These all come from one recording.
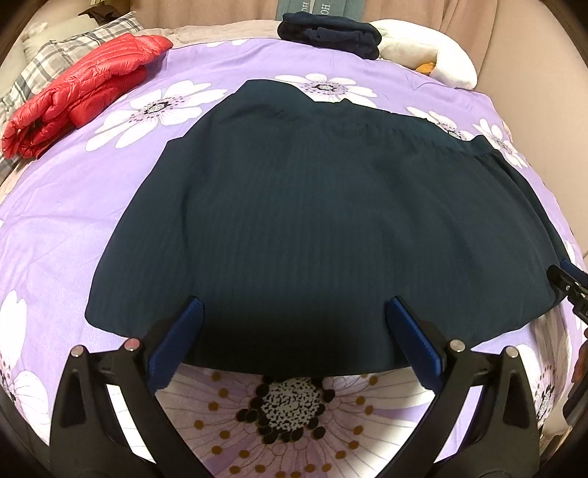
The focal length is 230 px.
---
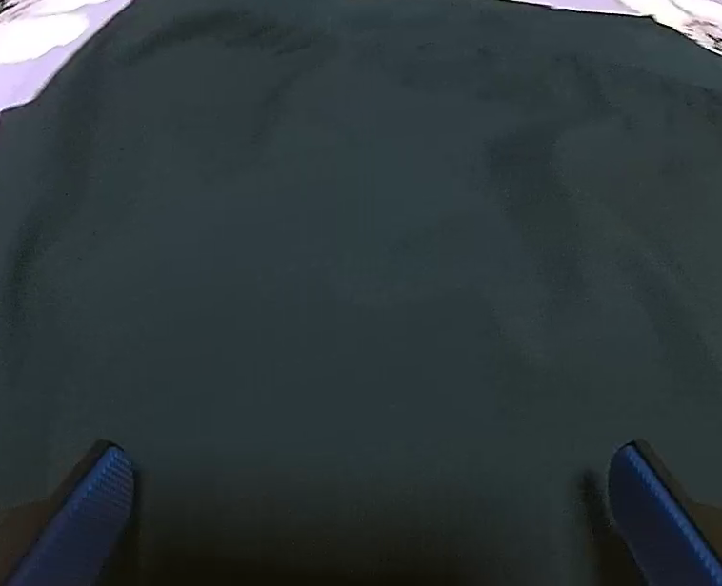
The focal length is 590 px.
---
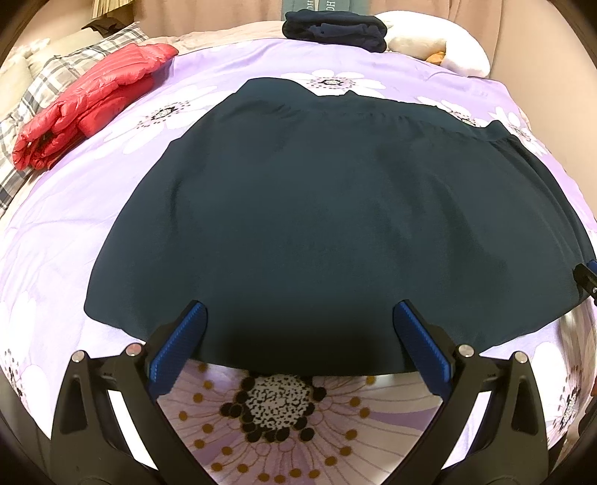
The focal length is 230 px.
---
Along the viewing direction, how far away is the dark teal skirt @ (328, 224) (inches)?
about 5.1 in
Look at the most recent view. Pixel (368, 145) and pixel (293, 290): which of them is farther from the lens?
pixel (368, 145)
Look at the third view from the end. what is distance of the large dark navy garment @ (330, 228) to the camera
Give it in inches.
about 5.4 in
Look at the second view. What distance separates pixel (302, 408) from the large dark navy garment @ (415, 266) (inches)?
about 2.3 in
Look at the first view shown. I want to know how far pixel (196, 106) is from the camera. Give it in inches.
about 12.2 in
